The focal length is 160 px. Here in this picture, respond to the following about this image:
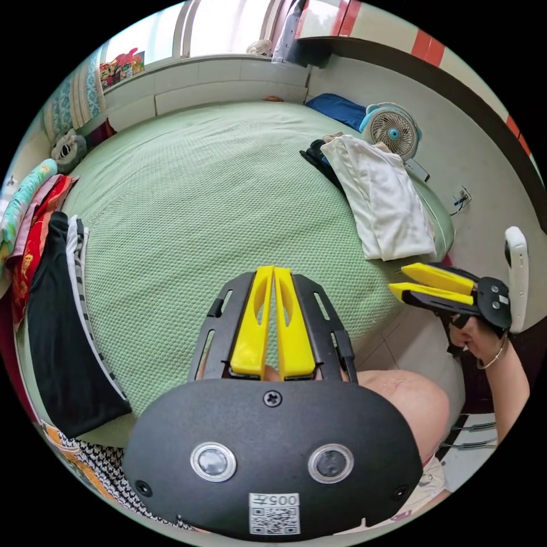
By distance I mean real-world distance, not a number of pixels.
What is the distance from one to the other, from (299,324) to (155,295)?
0.770 feet

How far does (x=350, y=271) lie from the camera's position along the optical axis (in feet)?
0.88

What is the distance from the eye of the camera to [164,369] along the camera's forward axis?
0.568 feet

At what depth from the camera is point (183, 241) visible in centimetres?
24.3

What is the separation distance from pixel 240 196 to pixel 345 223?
0.23 m

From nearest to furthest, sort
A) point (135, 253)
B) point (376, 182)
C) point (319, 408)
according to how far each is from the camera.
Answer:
point (319, 408), point (135, 253), point (376, 182)

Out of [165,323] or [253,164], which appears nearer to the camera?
[165,323]

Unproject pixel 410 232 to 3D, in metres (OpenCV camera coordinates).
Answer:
(0.247, -0.080, 0.225)

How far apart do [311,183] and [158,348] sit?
44.6cm

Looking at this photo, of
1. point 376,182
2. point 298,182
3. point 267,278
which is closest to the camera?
point 267,278

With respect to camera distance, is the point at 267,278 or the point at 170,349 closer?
the point at 267,278

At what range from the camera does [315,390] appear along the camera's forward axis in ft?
0.16

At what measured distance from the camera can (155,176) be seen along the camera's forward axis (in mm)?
295

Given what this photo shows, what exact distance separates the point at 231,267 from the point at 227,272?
1.1 cm

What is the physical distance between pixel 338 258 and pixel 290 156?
1.121 ft

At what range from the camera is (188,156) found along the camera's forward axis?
0.34 meters

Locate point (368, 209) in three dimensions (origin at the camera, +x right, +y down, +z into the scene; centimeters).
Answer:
(18.2, -13.2, 26.9)

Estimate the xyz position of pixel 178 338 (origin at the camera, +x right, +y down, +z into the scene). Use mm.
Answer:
(-140, 88, 193)

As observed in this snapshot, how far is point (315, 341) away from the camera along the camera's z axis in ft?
0.24

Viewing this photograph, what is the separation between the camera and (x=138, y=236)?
0.23 metres

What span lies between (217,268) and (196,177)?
24.8cm

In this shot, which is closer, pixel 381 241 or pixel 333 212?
pixel 381 241

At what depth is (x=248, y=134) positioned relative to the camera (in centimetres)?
43.9
